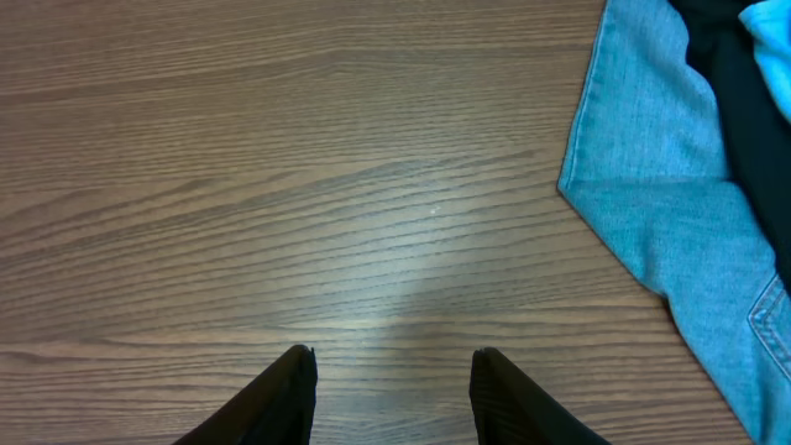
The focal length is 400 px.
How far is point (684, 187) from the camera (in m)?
0.291
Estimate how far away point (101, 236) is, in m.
0.321
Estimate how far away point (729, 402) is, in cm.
27.5
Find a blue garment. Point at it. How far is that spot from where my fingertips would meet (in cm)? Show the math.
Where the fingertips would meet: at (390, 368), depth ≈ 9.5 cm
Blue garment: at (647, 184), depth ≈ 29.7 cm
Ahead = object depth - fingertip depth = 29.7 - 9.5 = 20.2 cm
Right of the fingertips ≈ 19.0 cm
Down from the fingertips ≈ -6.2 cm
Distance = √(ahead² + right² + down²) = √(20.2² + 19.0² + (-6.2)²) = 28.4 cm
